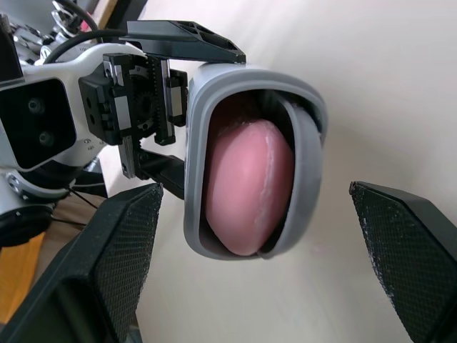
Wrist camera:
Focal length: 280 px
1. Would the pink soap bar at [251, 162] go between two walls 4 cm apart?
Yep
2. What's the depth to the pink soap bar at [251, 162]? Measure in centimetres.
Around 7.5 cm
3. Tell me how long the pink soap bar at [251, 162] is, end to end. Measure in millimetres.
Around 39 mm
